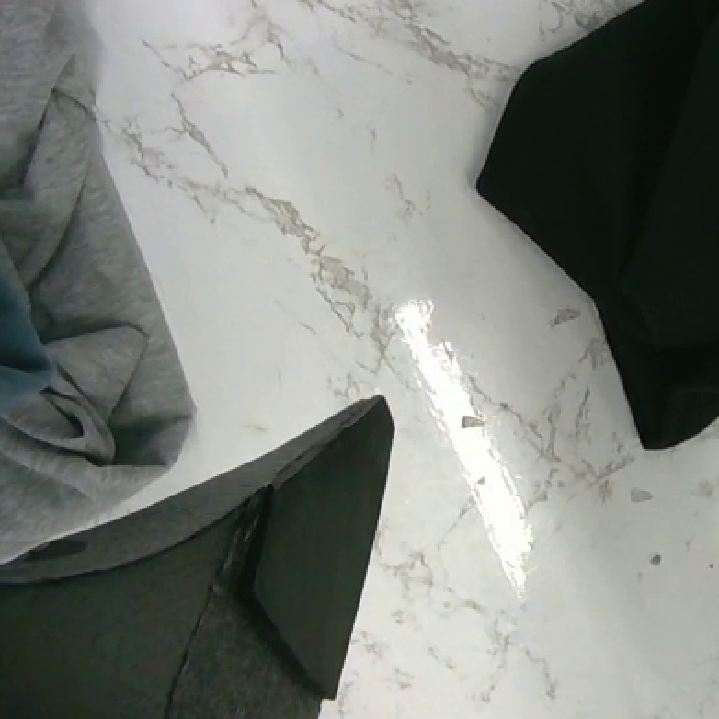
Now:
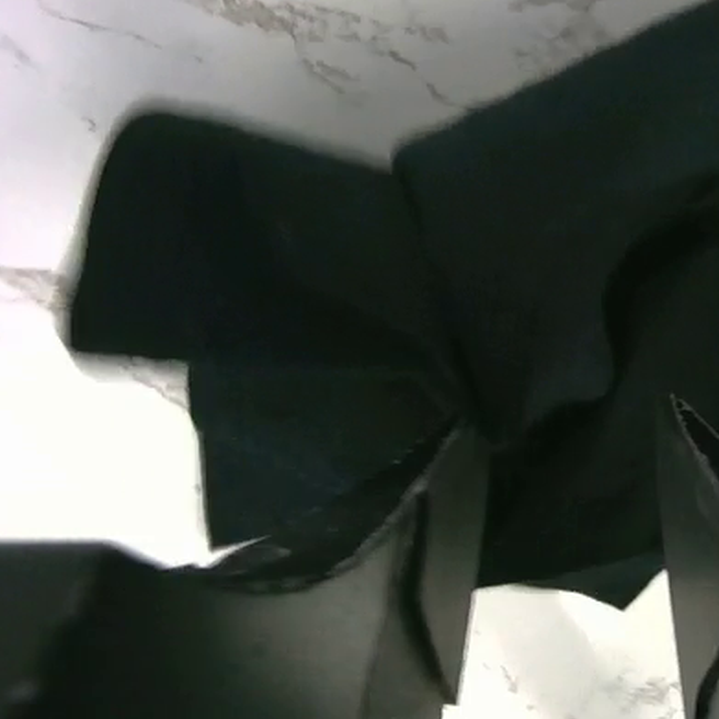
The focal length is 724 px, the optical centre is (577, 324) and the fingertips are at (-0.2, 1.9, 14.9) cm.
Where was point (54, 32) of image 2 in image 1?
[335, 58]
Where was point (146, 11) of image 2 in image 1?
[386, 52]
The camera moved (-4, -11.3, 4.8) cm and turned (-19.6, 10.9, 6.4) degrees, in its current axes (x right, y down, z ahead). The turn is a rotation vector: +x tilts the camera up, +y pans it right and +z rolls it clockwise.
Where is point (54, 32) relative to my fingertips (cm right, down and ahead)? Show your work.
Same point in image 1: (335, 58)
Lens distortion: small
Without the rotation = (335, 58) rotated by (19.6, -10.9, -6.4) degrees = (33, -279)
Disparity in y = -279 - 32 = -311 px
Pixels from centre = -279 - 324 = -603 px
Depth = (focal length × move down - pixels from centre × move ahead) / disparity = (724 × (-11.3) - (-603) × 4.8) / (-311) = (-8181.2 - (-2894.4)) / (-311) = -5286.8 / (-311) = 17.0 cm
Right of the camera ≈ -12.5 cm
Down from the camera ≈ -7.0 cm
From the fingertips = (right, down, depth) - fingertips = (-12.5, -7.0, 17.0) - (-0.2, 1.9, 14.9) = (-12.3, -8.9, 2.1) cm
Is that point where the fingertips would close? no
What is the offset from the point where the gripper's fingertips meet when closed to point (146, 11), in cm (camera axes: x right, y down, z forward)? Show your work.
Same point in image 1: (386, 52)
Lens distortion: small
Without the rotation = (386, 52) rotated by (19.6, -10.9, -6.4) degrees = (105, -289)
Disparity in y = -289 - 11 = -300 px
Pixels from centre = -289 - 324 = -613 px
Depth = (focal length × move down - pixels from centre × move ahead) / disparity = (724 × (-11.3) - (-613) × 4.8) / (-300) = (-8181.2 - (-2942.4)) / (-300) = -5238.8 / (-300) = 17.5 cm
Right of the camera ≈ -10.6 cm
Down from the camera ≈ -7.7 cm
From the fingertips = (right, down, depth) - fingertips = (-10.6, -7.7, 17.5) - (-0.2, 1.9, 14.9) = (-10.4, -9.6, 2.6) cm
Is that point where the fingertips would close? no
